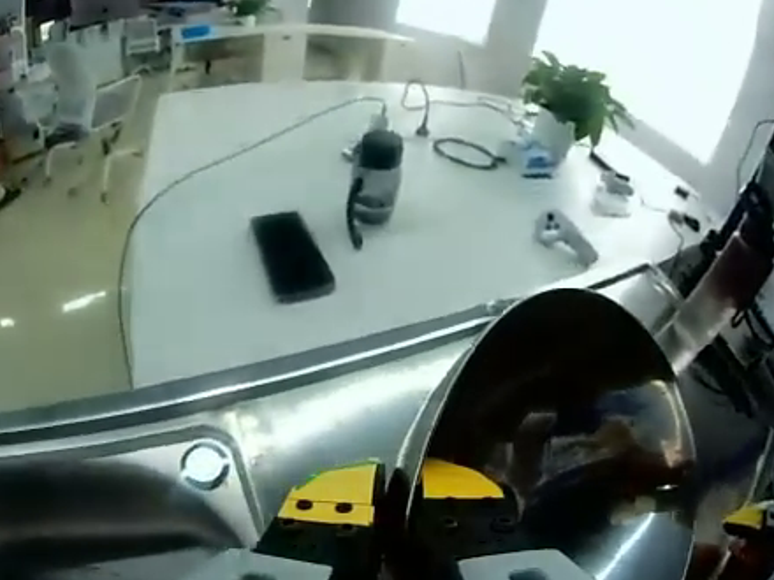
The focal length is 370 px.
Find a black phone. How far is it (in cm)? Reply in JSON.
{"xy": [298, 271], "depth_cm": 45.1}
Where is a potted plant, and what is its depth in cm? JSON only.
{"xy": [570, 95], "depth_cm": 91.4}
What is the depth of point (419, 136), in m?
0.884
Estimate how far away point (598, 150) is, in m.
1.268
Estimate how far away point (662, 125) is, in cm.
184.2
